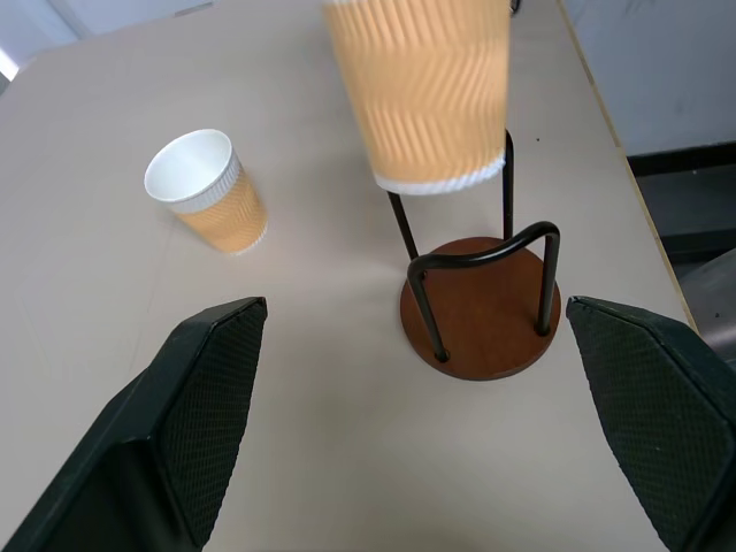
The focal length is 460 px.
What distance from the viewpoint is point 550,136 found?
0.368 meters

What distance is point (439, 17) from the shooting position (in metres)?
0.139

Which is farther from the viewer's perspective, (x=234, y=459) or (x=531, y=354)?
(x=531, y=354)

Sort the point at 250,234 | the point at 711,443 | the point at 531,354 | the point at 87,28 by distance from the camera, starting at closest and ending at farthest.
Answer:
1. the point at 711,443
2. the point at 531,354
3. the point at 250,234
4. the point at 87,28

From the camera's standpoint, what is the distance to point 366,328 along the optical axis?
322 millimetres

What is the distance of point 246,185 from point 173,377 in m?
0.315

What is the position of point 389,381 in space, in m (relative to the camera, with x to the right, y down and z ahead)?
(0.014, 0.068, 0.299)

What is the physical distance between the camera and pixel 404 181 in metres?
0.186

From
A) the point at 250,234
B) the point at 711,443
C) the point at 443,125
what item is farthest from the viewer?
the point at 250,234

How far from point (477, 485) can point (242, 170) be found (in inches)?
10.87

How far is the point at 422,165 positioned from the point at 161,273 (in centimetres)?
30.8

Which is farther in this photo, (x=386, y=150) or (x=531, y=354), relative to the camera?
(x=531, y=354)

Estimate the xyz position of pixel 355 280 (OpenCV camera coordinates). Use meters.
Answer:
(-0.009, 0.002, 0.345)

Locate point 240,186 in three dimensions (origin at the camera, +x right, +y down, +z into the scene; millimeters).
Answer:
(-99, -71, 352)

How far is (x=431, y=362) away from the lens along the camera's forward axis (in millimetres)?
290

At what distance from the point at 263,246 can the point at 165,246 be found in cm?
10.4

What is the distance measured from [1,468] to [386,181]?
379mm

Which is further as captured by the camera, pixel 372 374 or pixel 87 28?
pixel 87 28

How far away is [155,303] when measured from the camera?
1.270 feet

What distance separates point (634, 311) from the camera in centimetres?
8.5

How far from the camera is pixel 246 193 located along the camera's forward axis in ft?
1.184

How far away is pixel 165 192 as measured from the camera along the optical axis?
350mm
